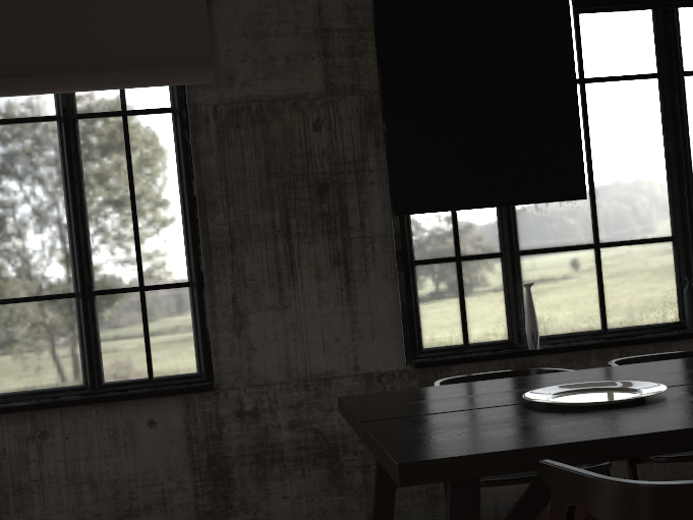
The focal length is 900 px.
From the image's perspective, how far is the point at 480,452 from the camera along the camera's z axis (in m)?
2.57

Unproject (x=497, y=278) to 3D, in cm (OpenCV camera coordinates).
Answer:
(93, 11, 558)

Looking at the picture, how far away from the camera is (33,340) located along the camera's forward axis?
525 cm

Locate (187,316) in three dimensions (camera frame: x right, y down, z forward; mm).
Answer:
(-944, 340, 5360)

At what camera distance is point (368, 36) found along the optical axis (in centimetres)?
544

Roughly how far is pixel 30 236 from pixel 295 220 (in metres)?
1.55

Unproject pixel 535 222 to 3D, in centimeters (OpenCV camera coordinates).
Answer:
(118, -23, 562)

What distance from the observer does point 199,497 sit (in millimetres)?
5229

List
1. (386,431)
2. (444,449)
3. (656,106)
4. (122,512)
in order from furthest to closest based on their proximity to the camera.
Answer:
(656,106) > (122,512) > (386,431) > (444,449)

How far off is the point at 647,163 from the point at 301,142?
7.22ft

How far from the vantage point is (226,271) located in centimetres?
529

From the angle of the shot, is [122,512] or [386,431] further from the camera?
[122,512]

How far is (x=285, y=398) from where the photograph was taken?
209 inches

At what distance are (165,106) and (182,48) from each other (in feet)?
1.18

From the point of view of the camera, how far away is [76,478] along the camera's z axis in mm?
5154

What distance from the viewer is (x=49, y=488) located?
5134 millimetres

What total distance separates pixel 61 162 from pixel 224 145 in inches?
37.6

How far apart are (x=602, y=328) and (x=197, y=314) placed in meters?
2.51

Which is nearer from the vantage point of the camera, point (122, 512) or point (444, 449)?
point (444, 449)

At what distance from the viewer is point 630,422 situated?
280 cm

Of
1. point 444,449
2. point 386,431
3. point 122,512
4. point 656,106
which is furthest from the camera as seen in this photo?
point 656,106

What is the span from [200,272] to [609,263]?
254 cm
